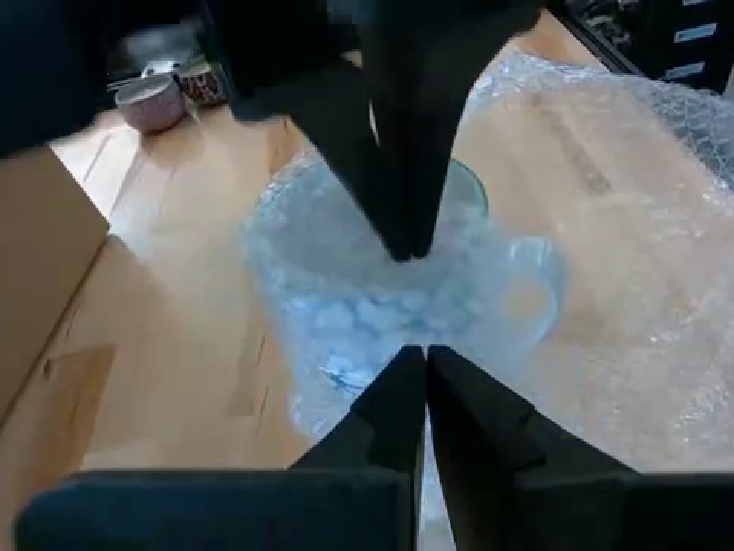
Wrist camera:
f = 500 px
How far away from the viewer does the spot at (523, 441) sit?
6.4 cm

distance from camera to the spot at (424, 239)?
15.9 cm

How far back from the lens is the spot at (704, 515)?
3.5 cm

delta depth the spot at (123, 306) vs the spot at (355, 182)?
19.0 cm

